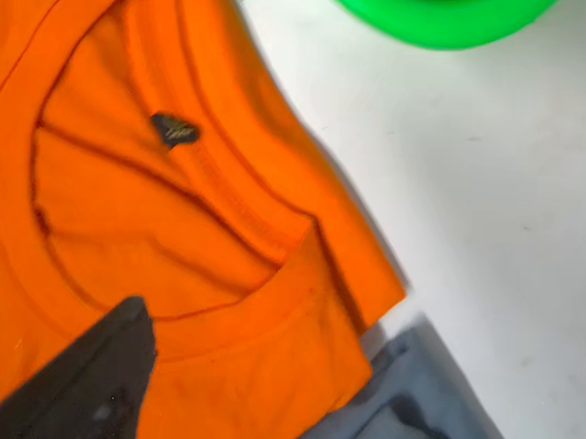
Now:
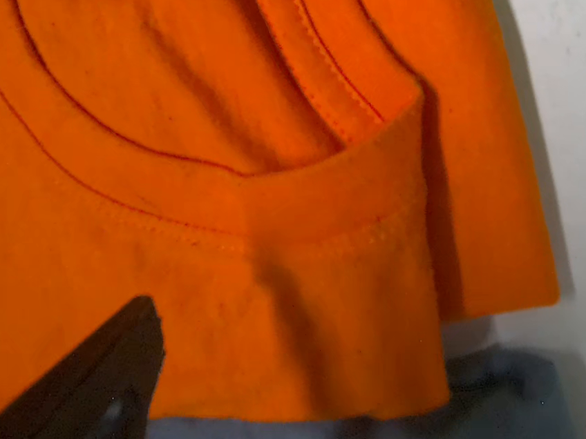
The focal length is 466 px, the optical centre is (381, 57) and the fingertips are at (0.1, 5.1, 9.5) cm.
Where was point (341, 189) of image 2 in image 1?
[287, 285]
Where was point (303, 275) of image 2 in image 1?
[279, 343]
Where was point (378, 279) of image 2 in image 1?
[318, 321]
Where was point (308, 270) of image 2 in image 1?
[282, 338]
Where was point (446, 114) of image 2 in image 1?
[325, 225]
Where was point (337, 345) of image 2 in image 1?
[306, 373]
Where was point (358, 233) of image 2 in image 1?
[302, 303]
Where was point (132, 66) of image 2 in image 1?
[152, 275]
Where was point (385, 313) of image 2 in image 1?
[328, 343]
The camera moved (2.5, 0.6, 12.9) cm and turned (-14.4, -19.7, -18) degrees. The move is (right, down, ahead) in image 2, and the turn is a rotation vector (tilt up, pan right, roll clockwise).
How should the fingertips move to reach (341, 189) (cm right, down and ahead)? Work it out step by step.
Match in image 1: (287, 285)
Lens distortion: small, but non-square pixels can throw off triangulation
Depth by eye ≈ 11.6 cm
Right of the camera ≈ -1.0 cm
Down from the camera ≈ 3.1 cm
From the fingertips = (right, down, depth) - fingertips = (-1.0, 3.1, 11.6) - (0.1, 5.1, 9.5) = (-1.1, -2.0, 2.1) cm
If I closed now, would that point be between the fingertips? no
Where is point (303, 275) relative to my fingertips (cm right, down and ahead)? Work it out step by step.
Match in image 1: (279, 343)
Lens distortion: small, but non-square pixels can throw off triangulation
Depth by eye ≈ 12.2 cm
Right of the camera ≈ -2.1 cm
Down from the camera ≈ 5.3 cm
From the fingertips = (right, down, depth) - fingertips = (-2.1, 5.3, 12.2) - (0.1, 5.1, 9.5) = (-2.2, 0.2, 2.7) cm
If I closed now, would that point be between the fingertips? no
